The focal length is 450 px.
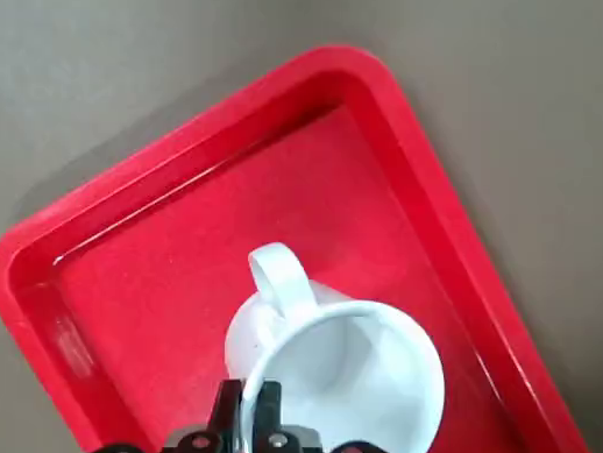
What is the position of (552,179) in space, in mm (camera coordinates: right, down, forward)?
(153, -28, 284)

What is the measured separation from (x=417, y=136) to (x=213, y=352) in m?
0.18

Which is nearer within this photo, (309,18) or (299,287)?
(299,287)

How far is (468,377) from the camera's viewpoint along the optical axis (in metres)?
0.29

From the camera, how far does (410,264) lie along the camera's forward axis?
284mm

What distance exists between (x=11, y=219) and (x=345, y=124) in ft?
0.73

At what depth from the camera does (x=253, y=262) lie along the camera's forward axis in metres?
0.18

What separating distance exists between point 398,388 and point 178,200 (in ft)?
0.57

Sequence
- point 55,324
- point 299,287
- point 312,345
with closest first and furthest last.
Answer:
point 299,287 → point 312,345 → point 55,324

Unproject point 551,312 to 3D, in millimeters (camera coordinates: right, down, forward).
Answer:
(157, 55, 289)

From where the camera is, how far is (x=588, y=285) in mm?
288

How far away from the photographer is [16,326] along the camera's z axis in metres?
0.26

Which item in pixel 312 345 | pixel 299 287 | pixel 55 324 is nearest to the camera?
pixel 299 287

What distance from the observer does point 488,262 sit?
0.840 ft

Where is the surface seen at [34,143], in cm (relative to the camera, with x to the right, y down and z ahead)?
(-17.1, -5.3, 28.0)

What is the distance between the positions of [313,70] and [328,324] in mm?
137

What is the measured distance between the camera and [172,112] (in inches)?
10.99

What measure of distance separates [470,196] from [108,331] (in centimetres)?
24.7

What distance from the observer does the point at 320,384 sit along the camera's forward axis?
0.20 meters

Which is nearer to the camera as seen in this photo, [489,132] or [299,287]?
[299,287]

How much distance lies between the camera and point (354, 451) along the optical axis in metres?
0.10

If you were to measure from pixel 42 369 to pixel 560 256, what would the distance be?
32.5cm

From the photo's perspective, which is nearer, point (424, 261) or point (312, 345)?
point (312, 345)
